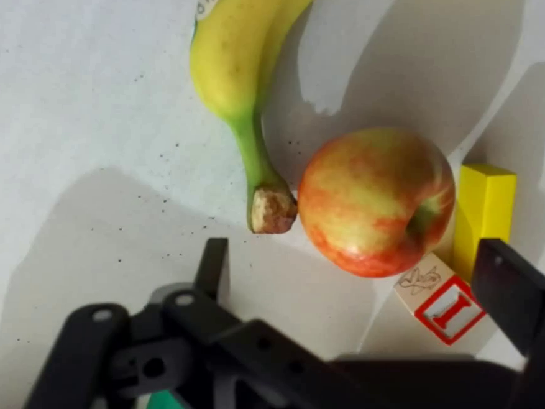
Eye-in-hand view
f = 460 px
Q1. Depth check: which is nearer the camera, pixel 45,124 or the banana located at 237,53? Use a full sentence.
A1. Depth-wise, of pixel 45,124 and the banana located at 237,53, the nearer is the banana located at 237,53.

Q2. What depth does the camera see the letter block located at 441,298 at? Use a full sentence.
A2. From where the picture was taken, the letter block located at 441,298 is about 23.2 cm away.

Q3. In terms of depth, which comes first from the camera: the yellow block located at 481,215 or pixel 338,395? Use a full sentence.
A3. Of the two, the yellow block located at 481,215 and pixel 338,395, the one nearest the camera is pixel 338,395.

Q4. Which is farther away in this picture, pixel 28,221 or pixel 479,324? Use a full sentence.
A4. Out of pixel 28,221 and pixel 479,324, the one further from the camera is pixel 479,324.

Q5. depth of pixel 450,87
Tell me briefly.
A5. Pixel 450,87 is at a depth of 23.0 cm.

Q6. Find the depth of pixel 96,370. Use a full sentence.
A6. From where the picture was taken, pixel 96,370 is about 8.9 cm away.

